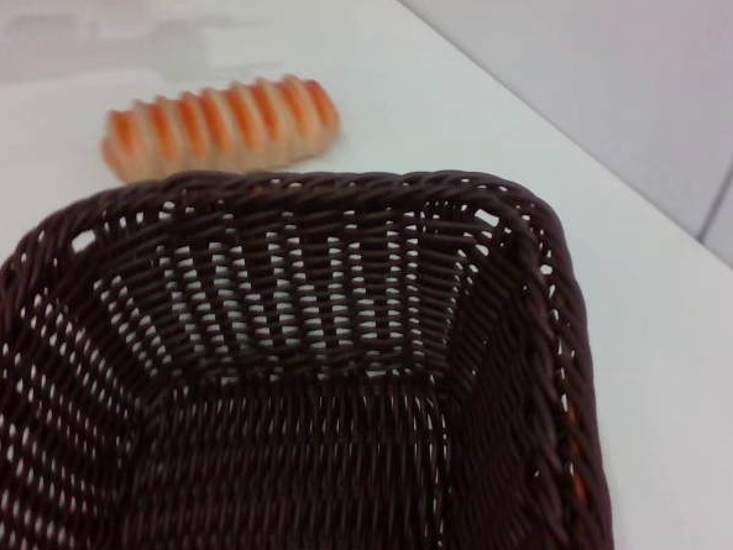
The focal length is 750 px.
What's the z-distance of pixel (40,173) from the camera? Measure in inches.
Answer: about 19.0 in
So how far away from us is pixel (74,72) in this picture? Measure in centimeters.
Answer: about 57.9 cm
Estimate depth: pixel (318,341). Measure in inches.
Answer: about 14.2 in
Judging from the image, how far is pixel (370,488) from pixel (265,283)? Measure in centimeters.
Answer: about 10.3 cm
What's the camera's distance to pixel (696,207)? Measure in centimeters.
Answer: about 45.9 cm
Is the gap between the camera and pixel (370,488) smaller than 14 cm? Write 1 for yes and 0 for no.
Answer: 0
